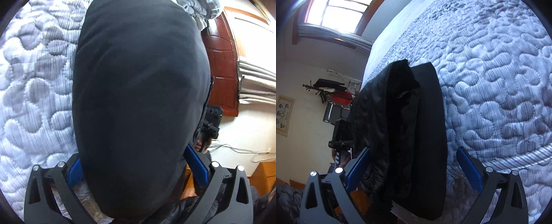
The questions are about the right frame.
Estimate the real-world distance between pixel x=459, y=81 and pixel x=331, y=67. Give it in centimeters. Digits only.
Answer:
283.9
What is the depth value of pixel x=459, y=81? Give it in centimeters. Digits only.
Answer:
12.6
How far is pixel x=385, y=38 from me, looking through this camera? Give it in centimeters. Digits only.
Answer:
74.0
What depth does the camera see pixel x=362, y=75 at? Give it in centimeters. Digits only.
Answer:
231.2
